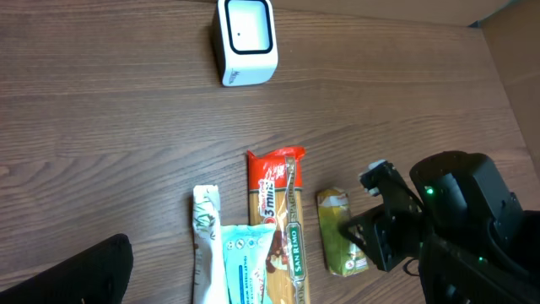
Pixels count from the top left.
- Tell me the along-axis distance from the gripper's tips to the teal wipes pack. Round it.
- Around 8 inches.
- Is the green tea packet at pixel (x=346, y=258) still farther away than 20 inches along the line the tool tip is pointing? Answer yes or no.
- No.
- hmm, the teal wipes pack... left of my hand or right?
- Left.
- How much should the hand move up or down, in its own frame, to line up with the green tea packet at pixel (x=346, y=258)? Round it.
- Down: 10 inches.
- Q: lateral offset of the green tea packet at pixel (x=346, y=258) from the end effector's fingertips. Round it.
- Right: 5 inches.
